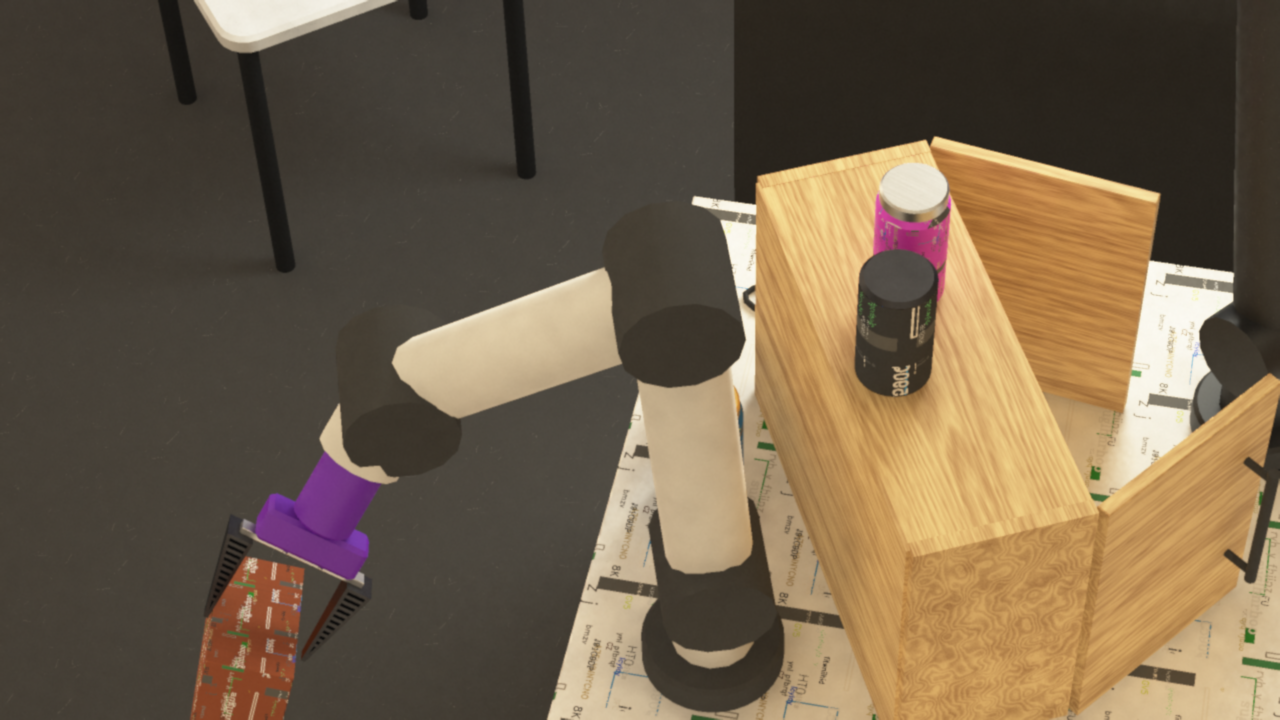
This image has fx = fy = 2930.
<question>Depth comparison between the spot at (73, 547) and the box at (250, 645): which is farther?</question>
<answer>the spot at (73, 547)</answer>
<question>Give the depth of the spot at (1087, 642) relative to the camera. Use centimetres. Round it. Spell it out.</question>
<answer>two hundred fifty-five centimetres</answer>
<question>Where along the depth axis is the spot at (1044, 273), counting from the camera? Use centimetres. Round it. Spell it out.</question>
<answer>two hundred seventy-five centimetres</answer>
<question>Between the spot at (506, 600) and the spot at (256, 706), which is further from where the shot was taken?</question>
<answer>the spot at (506, 600)</answer>
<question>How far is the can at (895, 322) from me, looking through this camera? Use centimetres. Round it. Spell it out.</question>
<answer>two hundred forty-one centimetres</answer>
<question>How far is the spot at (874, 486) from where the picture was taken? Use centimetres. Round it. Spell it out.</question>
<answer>two hundred forty-five centimetres</answer>
